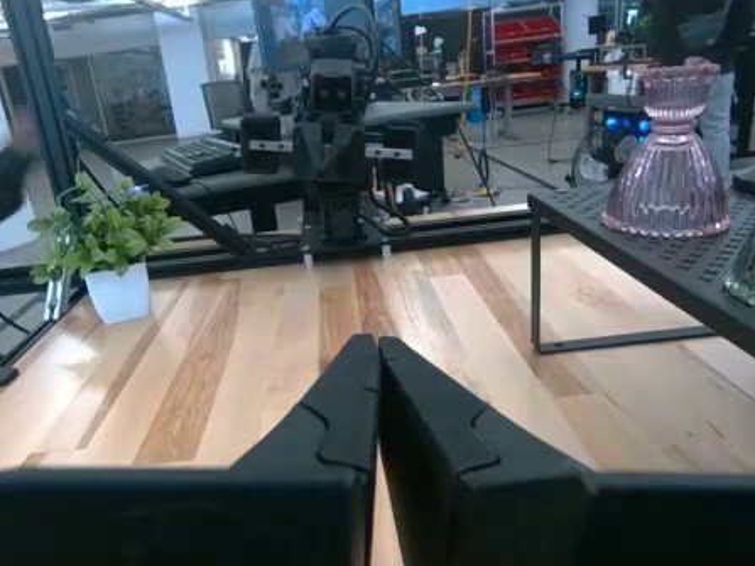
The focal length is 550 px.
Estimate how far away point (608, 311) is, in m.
0.52
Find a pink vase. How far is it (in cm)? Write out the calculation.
Position in the image: (668, 195)
Edge pixels: (655, 70), (666, 235)
Size in pixels = sqrt((666 - 655)^2 + (235 - 70)^2) = 165 px
Physical size ≈ 9.4 cm
Distance = focal length * physical size / size in pixels = 550 * 9.4 / 165 = 31.3 cm
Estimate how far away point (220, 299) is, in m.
0.66
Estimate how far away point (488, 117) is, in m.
4.45
